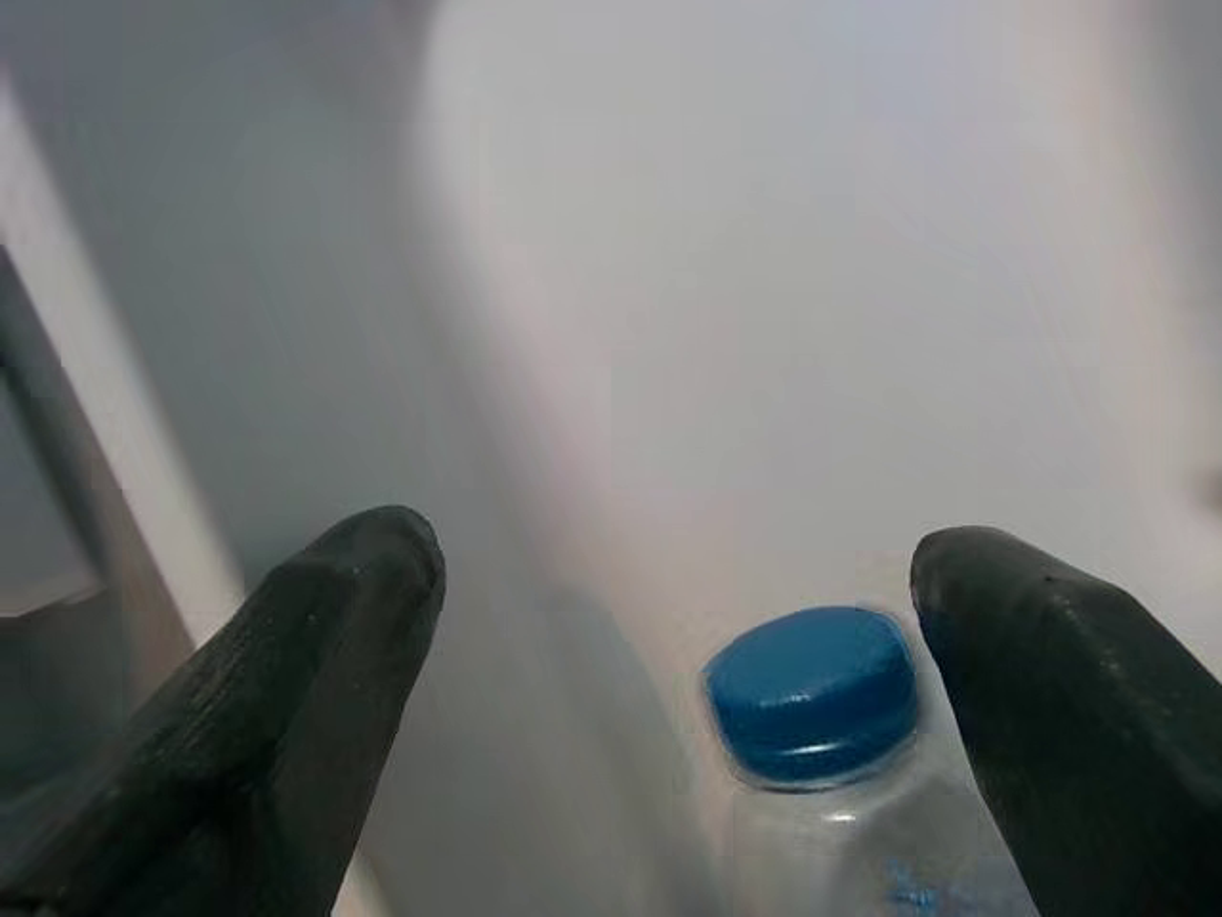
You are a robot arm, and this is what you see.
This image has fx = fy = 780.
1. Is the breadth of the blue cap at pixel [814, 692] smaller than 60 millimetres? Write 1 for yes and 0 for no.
1
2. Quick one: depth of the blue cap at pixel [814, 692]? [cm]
Roughly 9.6 centimetres
